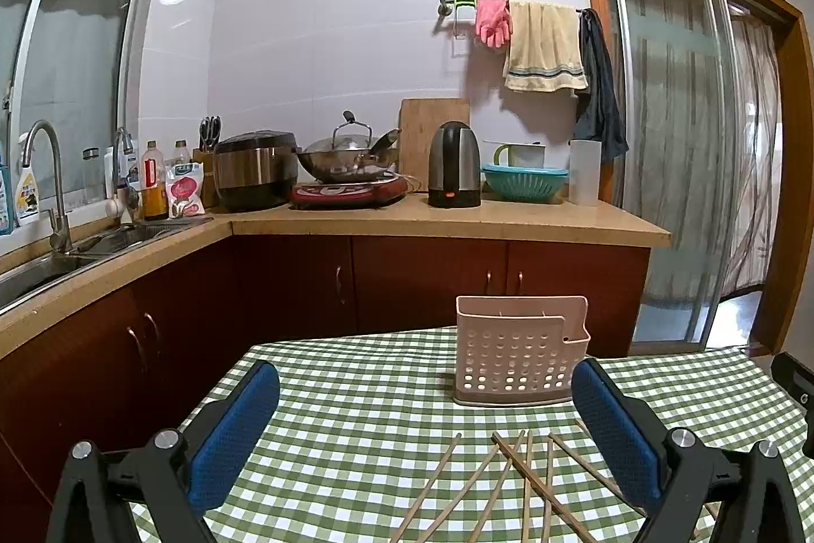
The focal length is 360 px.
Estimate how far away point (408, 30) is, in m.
1.14
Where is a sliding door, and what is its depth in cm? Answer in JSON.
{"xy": [686, 153], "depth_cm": 134.2}
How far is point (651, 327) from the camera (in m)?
1.62
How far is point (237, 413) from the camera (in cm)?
8.1
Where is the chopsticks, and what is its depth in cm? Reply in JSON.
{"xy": [524, 504], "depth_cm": 29.9}
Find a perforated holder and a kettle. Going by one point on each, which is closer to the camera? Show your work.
Perforated holder: pixel (519, 354), depth ≈ 43.7 cm
Kettle: pixel (454, 164), depth ≈ 88.5 cm
Compare the depths: 43.7 < 88.5
Answer: perforated holder
